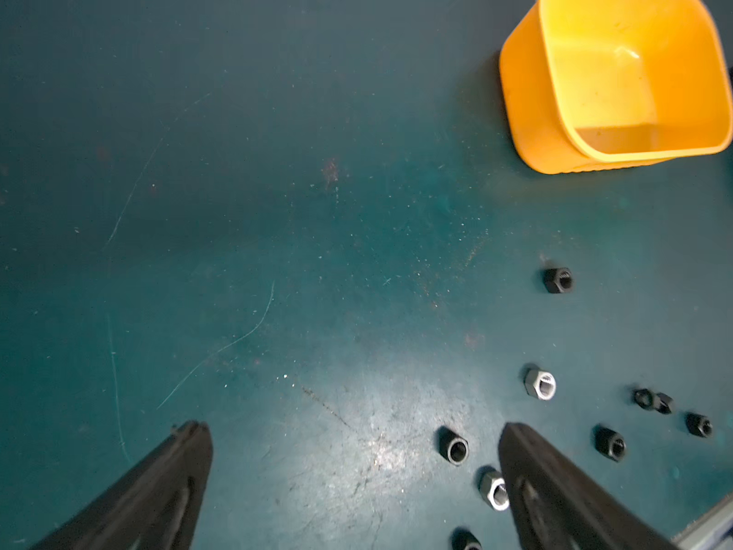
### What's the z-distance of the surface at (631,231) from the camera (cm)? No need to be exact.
36cm.

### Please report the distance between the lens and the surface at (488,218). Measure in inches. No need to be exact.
12in.

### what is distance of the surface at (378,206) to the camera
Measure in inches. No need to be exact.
10in.

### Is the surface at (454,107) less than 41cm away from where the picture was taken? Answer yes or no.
Yes.

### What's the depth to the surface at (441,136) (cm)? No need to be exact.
29cm.

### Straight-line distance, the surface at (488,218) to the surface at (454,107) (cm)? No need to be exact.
11cm.

